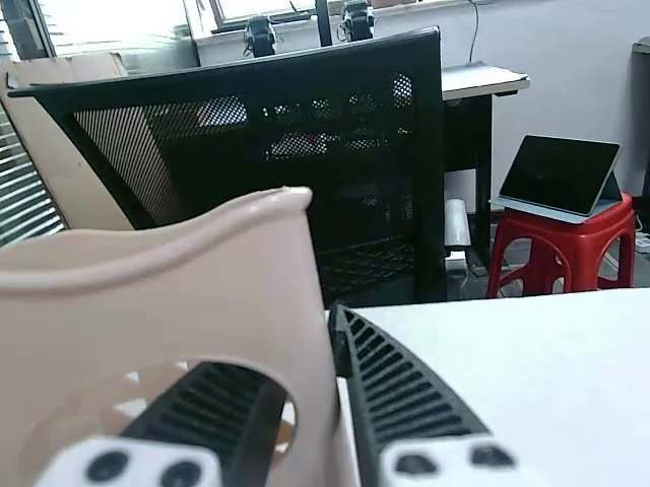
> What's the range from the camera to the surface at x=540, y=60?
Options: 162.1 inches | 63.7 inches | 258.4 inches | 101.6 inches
63.7 inches
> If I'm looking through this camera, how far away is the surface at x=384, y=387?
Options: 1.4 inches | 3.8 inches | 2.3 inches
3.8 inches
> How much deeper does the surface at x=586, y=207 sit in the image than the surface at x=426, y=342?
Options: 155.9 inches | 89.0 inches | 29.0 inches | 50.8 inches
29.0 inches
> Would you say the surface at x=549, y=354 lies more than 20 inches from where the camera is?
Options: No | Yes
No
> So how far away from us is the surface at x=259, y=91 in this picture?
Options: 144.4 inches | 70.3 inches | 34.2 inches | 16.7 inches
16.7 inches
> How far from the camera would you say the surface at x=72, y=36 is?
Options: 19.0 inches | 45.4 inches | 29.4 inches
45.4 inches
